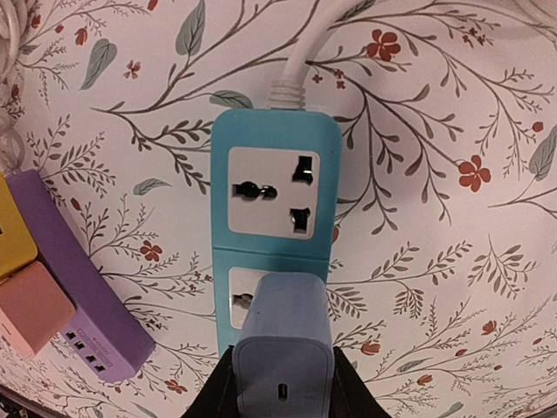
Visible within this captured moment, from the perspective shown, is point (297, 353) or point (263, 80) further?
point (263, 80)

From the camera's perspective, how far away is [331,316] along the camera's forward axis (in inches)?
6.27

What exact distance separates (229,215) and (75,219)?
0.415ft

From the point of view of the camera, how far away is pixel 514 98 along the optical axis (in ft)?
0.363

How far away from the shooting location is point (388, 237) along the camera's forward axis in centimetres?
14.1

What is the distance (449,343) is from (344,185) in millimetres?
126

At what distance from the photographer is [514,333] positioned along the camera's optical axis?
148 millimetres

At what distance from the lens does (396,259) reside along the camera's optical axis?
14.4 cm

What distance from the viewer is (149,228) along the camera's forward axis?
0.158m

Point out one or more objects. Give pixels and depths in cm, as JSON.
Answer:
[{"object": "plug", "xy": [282, 350], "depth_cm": 7.2}, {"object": "teal power strip", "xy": [271, 226], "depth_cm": 11.2}]

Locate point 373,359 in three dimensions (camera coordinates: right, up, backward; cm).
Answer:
(6.0, -9.5, -16.6)

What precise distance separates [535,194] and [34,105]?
0.314 metres

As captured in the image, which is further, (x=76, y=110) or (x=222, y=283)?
(x=76, y=110)

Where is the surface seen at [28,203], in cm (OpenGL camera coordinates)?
(-15.9, 0.3, -14.4)

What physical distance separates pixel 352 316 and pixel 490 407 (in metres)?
0.180

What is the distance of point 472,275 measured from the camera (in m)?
0.141

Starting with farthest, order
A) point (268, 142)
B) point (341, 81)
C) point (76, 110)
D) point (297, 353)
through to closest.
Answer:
point (76, 110), point (341, 81), point (268, 142), point (297, 353)

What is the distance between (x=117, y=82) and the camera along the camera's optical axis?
0.136 metres
